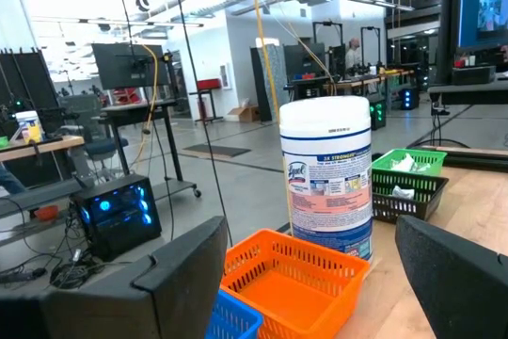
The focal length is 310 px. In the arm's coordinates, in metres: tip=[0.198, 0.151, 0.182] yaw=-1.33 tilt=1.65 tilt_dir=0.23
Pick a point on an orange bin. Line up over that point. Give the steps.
Orange bin: at (296, 279)
Where the gripper would land: below the image
Gap right in the image ~ -0.014 m
Gap up in the image ~ 0.227 m
Image right, in the arm's axes = (cos(yaw), sin(yaw)) = (cos(-1.33), sin(-1.33)) = (0.238, -0.971)
Image up, in the arm's axes = (-sin(yaw), cos(yaw)) = (0.971, 0.238)
Move = gap right * image right + gap up * image up = -0.014 * (0.238, -0.971) + 0.227 * (0.971, 0.238) = (0.217, 0.068) m
Target = tip + move = (0.198, 0.151) + (0.217, 0.068) = (0.415, 0.219) m
Length of the move = sqrt(0.217**2 + 0.068**2) = 0.227 m
Lined up already (within 0.02 m)? 0.227 >= 0.02, so no
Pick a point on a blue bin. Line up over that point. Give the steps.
Blue bin: at (236, 321)
Where the gripper would land: below the image
Gap right in the image ~ -0.069 m
Gap up in the image ~ 0.126 m
Image right, in the arm's axes = (cos(yaw), sin(yaw)) = (cos(-1.33), sin(-1.33)) = (0.238, -0.971)
Image up, in the arm's axes = (-sin(yaw), cos(yaw)) = (0.971, 0.238)
Move = gap right * image right + gap up * image up = -0.069 * (0.238, -0.971) + 0.126 * (0.971, 0.238) = (0.106, 0.097) m
Target = tip + move = (0.198, 0.151) + (0.106, 0.097) = (0.304, 0.248) m
Length of the move = sqrt(0.106**2 + 0.097**2) = 0.144 m
Lined up already (within 0.02 m)? 0.144 >= 0.02, so no
